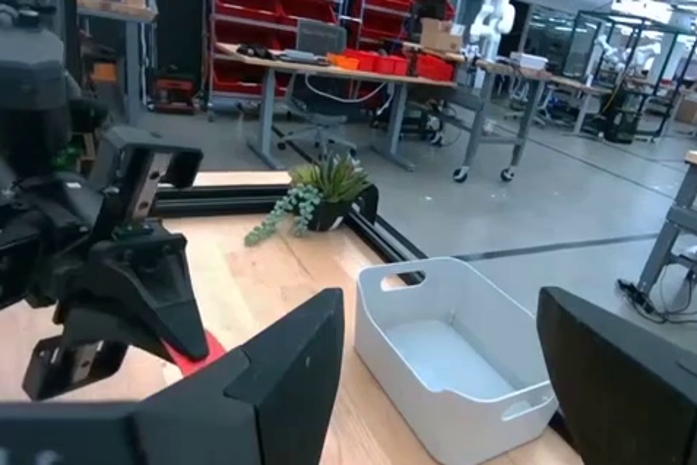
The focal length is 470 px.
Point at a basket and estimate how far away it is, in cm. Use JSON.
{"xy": [447, 345], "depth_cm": 50.8}
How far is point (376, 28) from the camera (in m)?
4.567
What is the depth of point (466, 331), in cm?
52.0
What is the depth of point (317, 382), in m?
0.083
